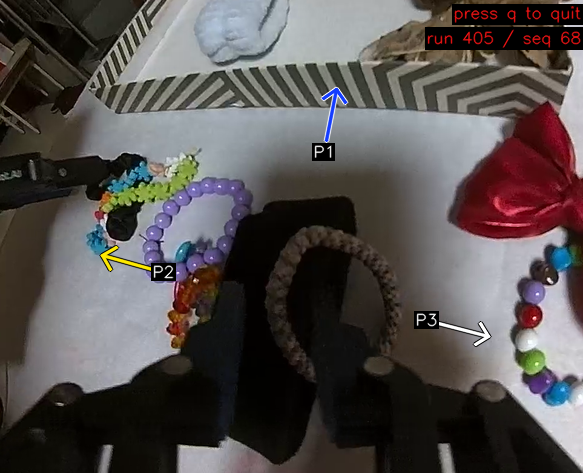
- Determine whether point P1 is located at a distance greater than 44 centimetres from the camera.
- No.
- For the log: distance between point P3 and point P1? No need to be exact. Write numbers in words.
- Fourteen centimetres.
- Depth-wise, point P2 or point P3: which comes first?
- Point P3.
